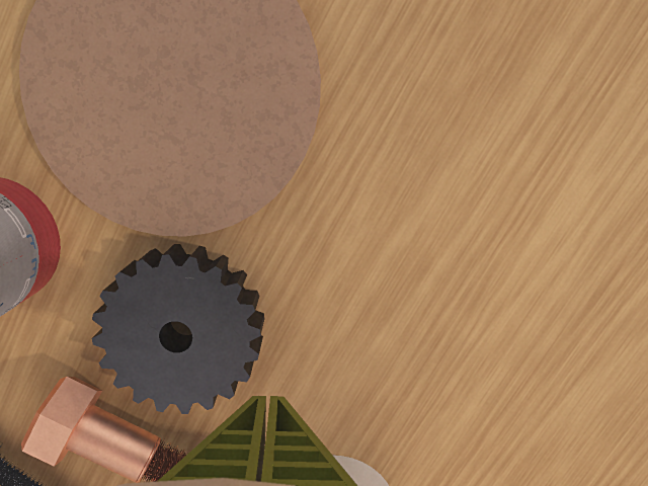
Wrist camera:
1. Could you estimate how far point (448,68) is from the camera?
16.9 centimeters
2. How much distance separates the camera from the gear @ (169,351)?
17.2 centimeters
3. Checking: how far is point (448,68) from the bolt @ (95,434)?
15.8 centimeters
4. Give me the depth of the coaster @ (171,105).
16.6 centimeters
